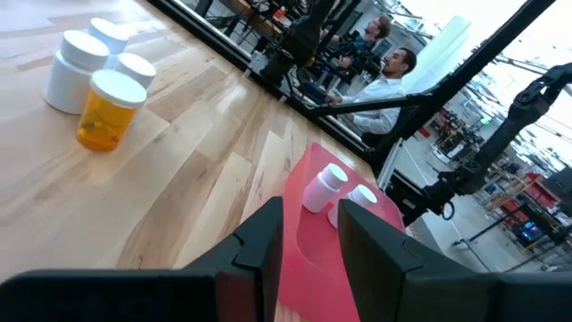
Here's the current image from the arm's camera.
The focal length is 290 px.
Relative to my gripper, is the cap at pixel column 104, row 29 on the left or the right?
Left

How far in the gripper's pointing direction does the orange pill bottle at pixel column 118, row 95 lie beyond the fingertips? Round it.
16 cm

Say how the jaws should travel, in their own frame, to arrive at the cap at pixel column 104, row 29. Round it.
21 cm to the left, 8 cm up, 23 cm forward

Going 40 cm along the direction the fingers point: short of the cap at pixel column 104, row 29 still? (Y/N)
N

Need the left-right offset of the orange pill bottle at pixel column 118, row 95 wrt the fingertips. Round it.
16 cm to the left

